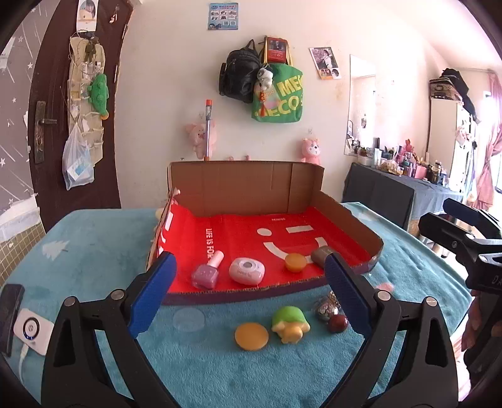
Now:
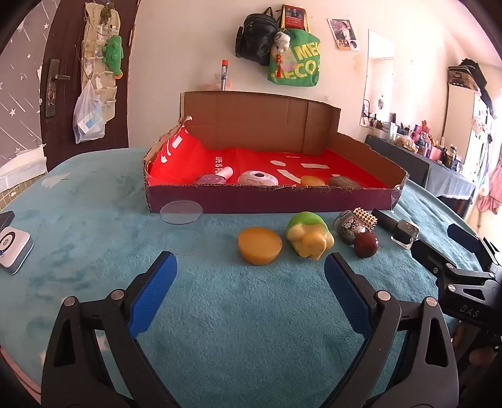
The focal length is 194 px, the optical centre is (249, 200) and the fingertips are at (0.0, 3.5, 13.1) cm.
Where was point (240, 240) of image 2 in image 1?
[236, 336]
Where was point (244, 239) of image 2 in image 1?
[239, 335]
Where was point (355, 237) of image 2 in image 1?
[329, 318]
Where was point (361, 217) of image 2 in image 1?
[335, 302]
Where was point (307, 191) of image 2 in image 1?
[288, 286]
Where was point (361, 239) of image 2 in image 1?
[333, 320]
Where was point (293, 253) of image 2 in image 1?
[277, 338]
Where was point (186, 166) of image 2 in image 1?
[180, 251]
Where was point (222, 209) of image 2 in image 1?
[218, 301]
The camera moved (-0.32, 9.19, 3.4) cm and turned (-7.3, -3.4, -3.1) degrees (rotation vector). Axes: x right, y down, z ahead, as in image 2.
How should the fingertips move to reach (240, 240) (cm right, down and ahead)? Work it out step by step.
Same point in image 1: (236, 336)
Lens distortion: too large to triangulate
Depth by eye ≈ 15.7 cm
Right of the camera = (x − centre x) × depth / focal length = (240 − 249) × 15.7 / 194 = -0.7 cm
Down from the camera = (y − centre y) × depth / focal length = (240 − 200) × 15.7 / 194 = 3.2 cm
From the fingertips = (right, down, depth) − fingertips = (-0.7, 3.2, 15.7) − (0.0, 3.5, 13.1) = (-0.7, -0.3, 2.6) cm
Would closing now pinch that exact spot? no
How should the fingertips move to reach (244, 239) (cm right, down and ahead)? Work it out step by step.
Same point in image 1: (239, 335)
Lens distortion: too large to triangulate
Depth by eye ≈ 15.8 cm
Right of the camera = (x − centre x) × depth / focal length = (244 − 249) × 15.8 / 194 = -0.4 cm
Down from the camera = (y − centre y) × depth / focal length = (239 − 200) × 15.8 / 194 = 3.2 cm
From the fingertips = (right, down, depth) − fingertips = (-0.4, 3.2, 15.8) − (0.0, 3.5, 13.1) = (-0.4, -0.3, 2.7) cm
Would closing now pinch that exact spot? no
